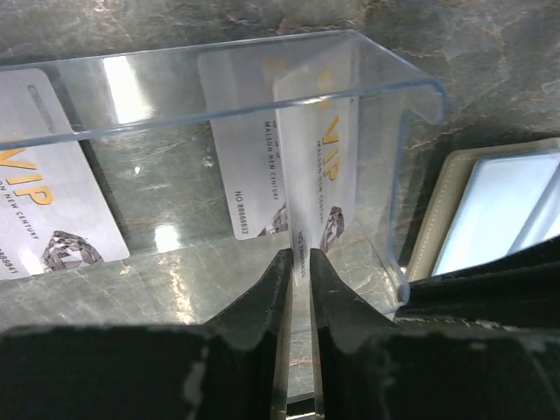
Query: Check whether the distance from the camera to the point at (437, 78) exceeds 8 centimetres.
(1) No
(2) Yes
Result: (2) Yes
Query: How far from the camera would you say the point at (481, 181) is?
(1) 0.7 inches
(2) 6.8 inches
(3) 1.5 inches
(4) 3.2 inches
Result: (2) 6.8 inches
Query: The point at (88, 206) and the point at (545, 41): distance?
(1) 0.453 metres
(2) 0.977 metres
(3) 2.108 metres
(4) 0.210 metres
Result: (4) 0.210 metres
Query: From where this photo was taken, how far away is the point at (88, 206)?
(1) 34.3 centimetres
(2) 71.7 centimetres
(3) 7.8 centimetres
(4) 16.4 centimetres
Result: (4) 16.4 centimetres
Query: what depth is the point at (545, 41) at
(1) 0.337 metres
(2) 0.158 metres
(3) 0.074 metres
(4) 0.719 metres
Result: (2) 0.158 metres
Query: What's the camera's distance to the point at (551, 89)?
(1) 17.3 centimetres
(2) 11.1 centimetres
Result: (1) 17.3 centimetres
